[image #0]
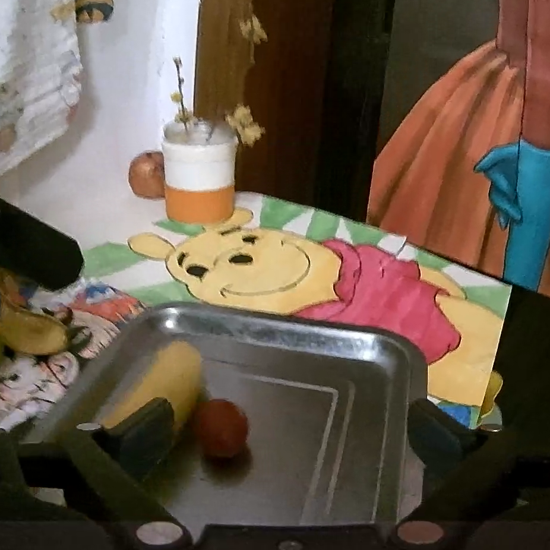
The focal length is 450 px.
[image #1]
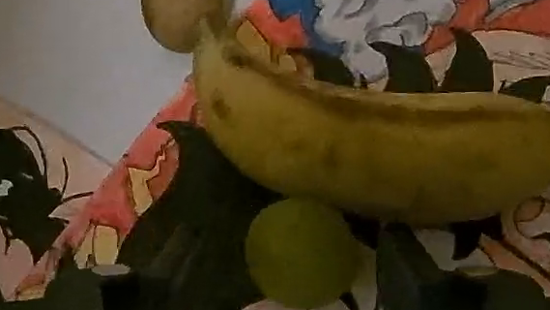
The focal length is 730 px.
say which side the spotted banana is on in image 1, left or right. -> right
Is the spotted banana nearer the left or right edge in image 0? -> left
